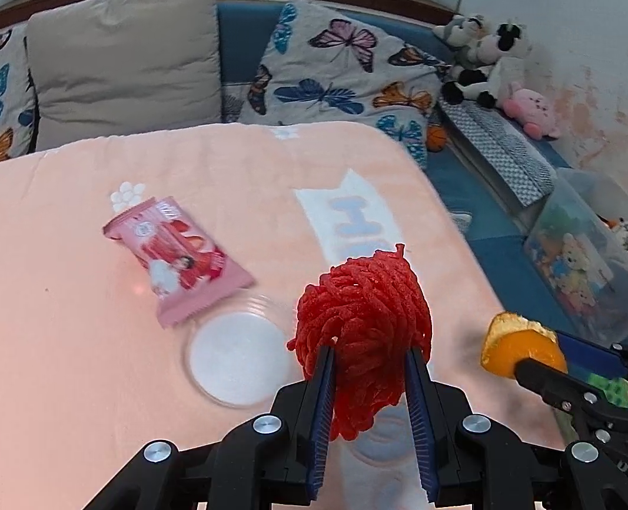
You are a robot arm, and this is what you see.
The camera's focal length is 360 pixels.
Which is closer: the pink snack wrapper near <177, 266>, the surface at <422, 52>?
Answer: the pink snack wrapper near <177, 266>
Where along the depth axis is the surface at <477, 476>, counting from the camera? Spell it out.
Answer: six centimetres
distance from camera to the surface at <118, 35>? Spell it out.
Answer: seventy-four centimetres
between the surface at <366, 142> and the surface at <392, 107> which is further from camera
Answer: the surface at <392, 107>
Distance of the surface at <309, 272> from the lens? Spell it out.
Answer: thirty-one centimetres
what depth is the surface at <289, 222> at
Spell it out.
Answer: thirty-five centimetres
